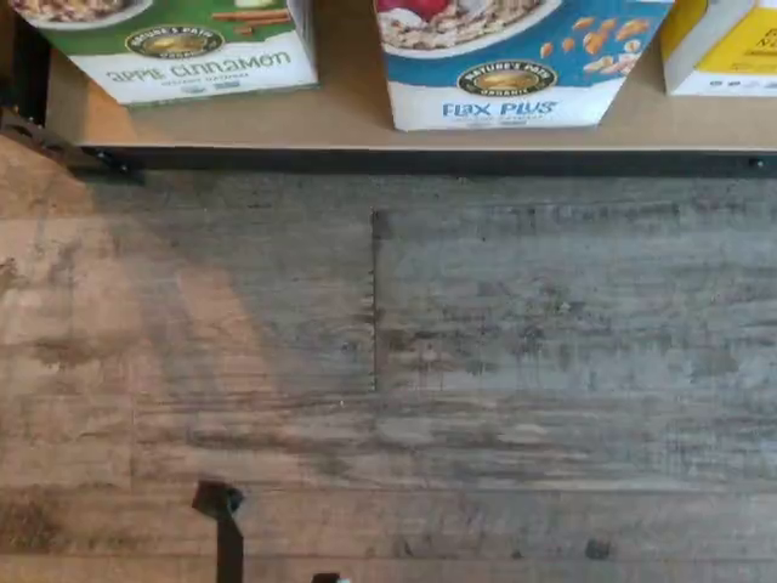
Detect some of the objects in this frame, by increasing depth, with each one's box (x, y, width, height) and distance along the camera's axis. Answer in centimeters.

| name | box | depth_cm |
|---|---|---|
| blue cereal box | [376, 0, 297, 130] | 35.7 |
| yellow cereal box | [660, 0, 117, 97] | 38.3 |
| green cereal box | [10, 0, 307, 104] | 38.8 |
| brown shelf | [47, 0, 730, 152] | 46.2 |

